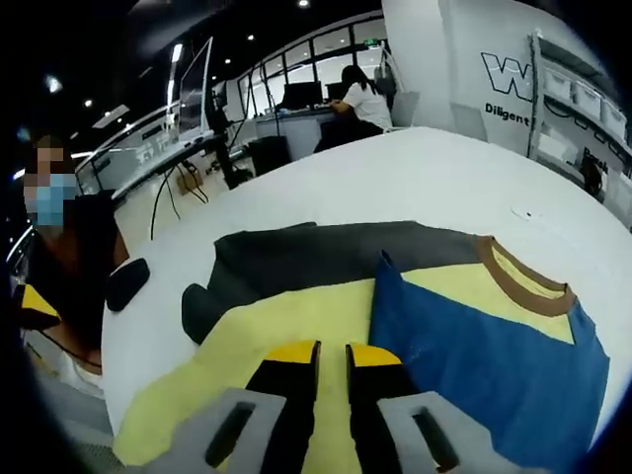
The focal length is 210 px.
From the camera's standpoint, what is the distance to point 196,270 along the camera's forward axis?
21.4 cm

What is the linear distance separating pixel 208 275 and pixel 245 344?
0.118 m

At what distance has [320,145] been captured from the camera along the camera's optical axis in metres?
1.798

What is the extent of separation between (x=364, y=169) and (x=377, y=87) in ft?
5.522

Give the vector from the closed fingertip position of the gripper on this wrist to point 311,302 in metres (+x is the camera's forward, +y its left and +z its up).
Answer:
(0.028, 0.024, 0.014)

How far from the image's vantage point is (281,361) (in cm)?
7.1

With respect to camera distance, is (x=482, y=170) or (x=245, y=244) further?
(x=482, y=170)

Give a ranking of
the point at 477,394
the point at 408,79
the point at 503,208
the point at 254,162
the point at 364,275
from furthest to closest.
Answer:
1. the point at 254,162
2. the point at 408,79
3. the point at 503,208
4. the point at 364,275
5. the point at 477,394

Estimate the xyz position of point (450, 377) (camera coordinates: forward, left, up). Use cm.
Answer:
(9.6, -7.8, -8.2)

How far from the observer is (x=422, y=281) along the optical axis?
15.8cm

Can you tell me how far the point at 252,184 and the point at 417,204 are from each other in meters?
0.317

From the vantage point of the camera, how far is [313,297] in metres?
0.159

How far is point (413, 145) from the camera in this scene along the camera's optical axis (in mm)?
494

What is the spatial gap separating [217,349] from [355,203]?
232mm

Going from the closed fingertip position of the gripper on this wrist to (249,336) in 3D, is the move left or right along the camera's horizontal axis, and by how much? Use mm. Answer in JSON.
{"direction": "left", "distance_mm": 65}

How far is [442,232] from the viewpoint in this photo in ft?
0.652

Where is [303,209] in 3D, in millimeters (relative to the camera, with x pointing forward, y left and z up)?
(279, 33, 52)

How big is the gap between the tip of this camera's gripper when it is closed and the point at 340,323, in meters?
0.015

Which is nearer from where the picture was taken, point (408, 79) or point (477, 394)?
point (477, 394)

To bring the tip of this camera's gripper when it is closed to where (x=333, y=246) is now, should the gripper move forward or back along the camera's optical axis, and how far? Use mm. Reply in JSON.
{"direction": "forward", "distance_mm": 62}

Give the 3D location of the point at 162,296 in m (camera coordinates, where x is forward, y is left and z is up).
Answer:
(0.186, 0.197, -0.058)

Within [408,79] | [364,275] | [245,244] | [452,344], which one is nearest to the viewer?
[452,344]

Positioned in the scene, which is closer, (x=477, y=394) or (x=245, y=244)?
(x=477, y=394)

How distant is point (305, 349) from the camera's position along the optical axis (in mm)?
83

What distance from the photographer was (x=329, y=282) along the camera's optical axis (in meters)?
0.170

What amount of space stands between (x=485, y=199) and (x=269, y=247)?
317 mm

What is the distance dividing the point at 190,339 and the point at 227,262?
0.089 meters
